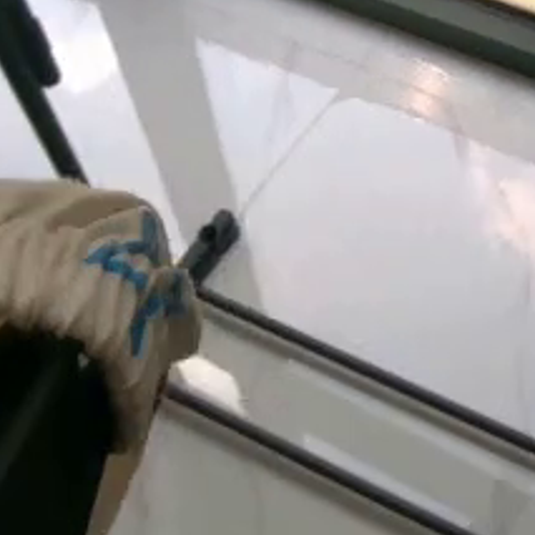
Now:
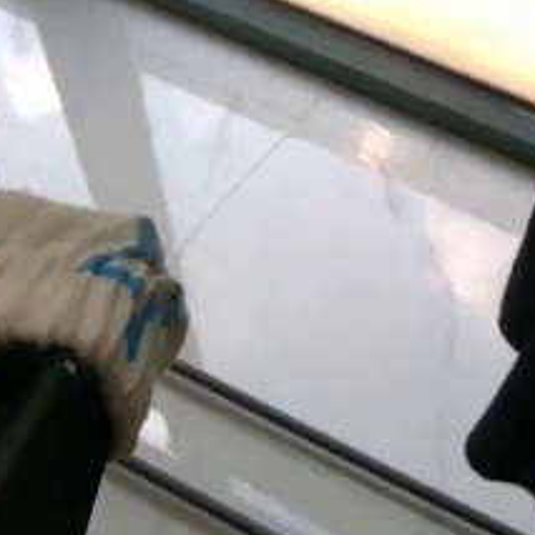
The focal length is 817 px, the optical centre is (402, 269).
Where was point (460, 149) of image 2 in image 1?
[525, 88]
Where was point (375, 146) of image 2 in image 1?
[437, 89]
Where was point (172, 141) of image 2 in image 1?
[232, 96]
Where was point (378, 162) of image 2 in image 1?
[441, 104]
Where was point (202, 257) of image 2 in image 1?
[270, 210]
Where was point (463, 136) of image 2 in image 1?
[527, 75]
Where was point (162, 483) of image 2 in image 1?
[242, 430]
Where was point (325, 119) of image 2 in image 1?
[385, 65]
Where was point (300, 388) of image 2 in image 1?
[376, 335]
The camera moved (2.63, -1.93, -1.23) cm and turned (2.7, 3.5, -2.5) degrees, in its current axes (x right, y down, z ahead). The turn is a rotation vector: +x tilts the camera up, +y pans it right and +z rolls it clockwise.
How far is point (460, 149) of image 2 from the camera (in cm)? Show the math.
In image 1: (525, 88)
Lens distortion: small
Without the rotation = (525, 88) rotated by (-2.7, -3.5, 2.5) degrees = (480, 134)
Shift in x = 480 - 460 = 20 px
Pixels from centre = 480 - 402 = 78 px
Depth = (focal length * move right - pixels from centre * move ahead) / shift = (817 * 2.63 - 78 * (-1.23)) / 20 = (2148.71 - (-95.94)) / 20 = 2244.65 / 20 = 112.2 cm
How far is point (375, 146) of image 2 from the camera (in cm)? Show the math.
In image 1: (437, 89)
Lens distortion: small
Without the rotation = (437, 89) rotated by (-2.7, -3.5, 2.5) degrees = (394, 130)
Shift in x = 394 - 375 = 19 px
Pixels from centre = 394 - 402 = -8 px
Depth = (focal length * move right - pixels from centre * move ahead) / shift = (817 * 2.63 - (-8) * (-1.23)) / 19 = (2148.71 - 9.84) / 19 = 2138.87 / 19 = 112.6 cm
